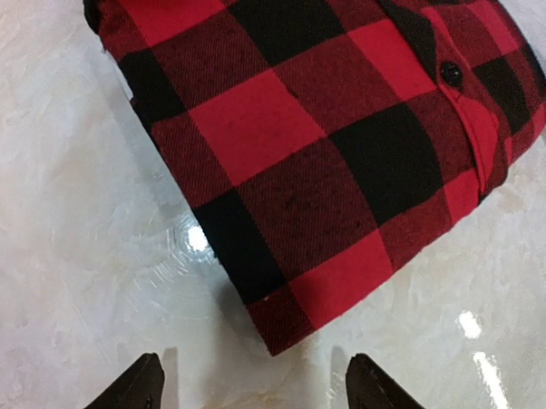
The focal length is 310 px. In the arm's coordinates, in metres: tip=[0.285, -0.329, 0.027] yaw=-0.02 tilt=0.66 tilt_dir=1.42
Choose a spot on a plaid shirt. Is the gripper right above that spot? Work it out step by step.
Plaid shirt: at (329, 133)
Going straight down, the gripper lands at: (248, 355)
Offset right in the image ≈ 0.029 m
Offset up in the image ≈ 0.086 m
Image right, in the arm's axes = (cos(yaw), sin(yaw)) = (cos(-0.02), sin(-0.02)) = (1.000, -0.020)
Image up, in the arm's axes = (-sin(yaw), cos(yaw)) = (0.020, 1.000)
Move = offset right × image right + offset up × image up = 0.029 × (1.000, -0.020) + 0.086 × (0.020, 1.000) = (0.031, 0.085) m
New position = tip + move = (0.285, -0.329) + (0.031, 0.085) = (0.316, -0.244) m
Length of the move = √(0.031² + 0.085²) = 0.090 m
Lined up (within 0.02 m)? 0.090 ≥ 0.02, so no
